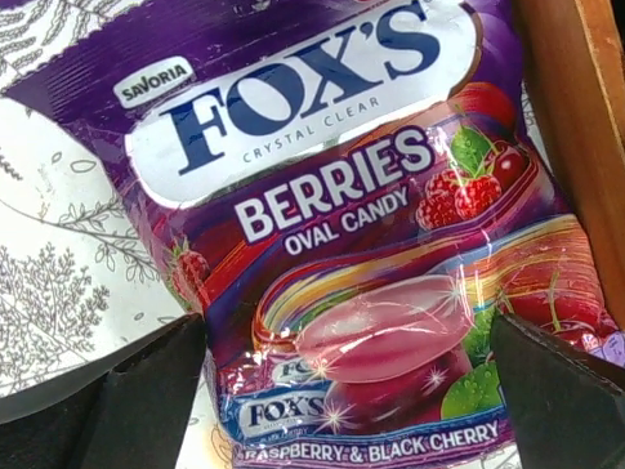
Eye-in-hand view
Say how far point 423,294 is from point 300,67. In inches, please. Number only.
2.8
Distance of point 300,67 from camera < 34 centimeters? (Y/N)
Y
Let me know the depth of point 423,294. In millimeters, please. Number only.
140
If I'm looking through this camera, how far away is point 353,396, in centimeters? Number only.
14.9
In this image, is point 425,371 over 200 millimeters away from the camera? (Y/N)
N
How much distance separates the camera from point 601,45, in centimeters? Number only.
10.5
